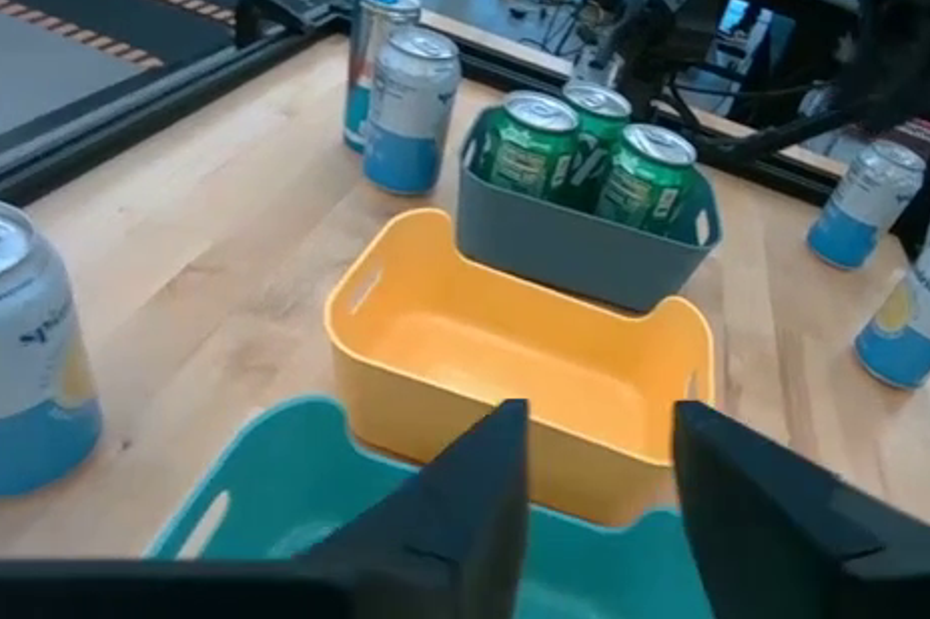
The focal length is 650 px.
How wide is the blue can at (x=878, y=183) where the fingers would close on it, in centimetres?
6.5cm
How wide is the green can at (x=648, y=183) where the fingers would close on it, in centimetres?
5.7cm
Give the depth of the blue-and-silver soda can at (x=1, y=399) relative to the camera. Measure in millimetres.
251mm
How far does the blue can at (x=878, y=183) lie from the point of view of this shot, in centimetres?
62.8cm
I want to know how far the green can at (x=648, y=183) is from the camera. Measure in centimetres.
46.0cm
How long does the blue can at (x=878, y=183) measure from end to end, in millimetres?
130mm
